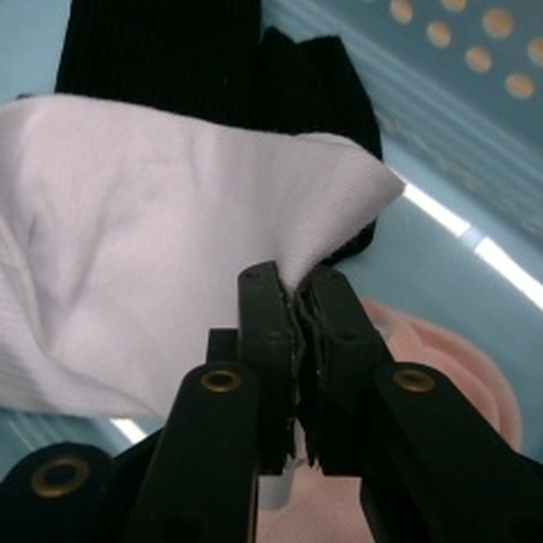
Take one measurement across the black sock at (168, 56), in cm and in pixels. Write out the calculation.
Real size: about 6.5 cm
Opposite edges: (64, 48), (251, 63)
Size in pixels = sqrt((251 - 64)^2 + (63 - 48)^2) = 188 px
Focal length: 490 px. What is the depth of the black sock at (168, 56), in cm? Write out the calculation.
Depth = focal length * real size / size in pixels = 490 * 6.5 / 188 = 16.9 cm
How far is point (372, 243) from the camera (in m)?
0.17
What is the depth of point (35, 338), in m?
0.16
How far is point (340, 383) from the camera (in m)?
0.08
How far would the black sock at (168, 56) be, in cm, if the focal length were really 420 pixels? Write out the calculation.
Depth = focal length * real size / size in pixels = 420 * 6.5 / 188 = 14.5 cm
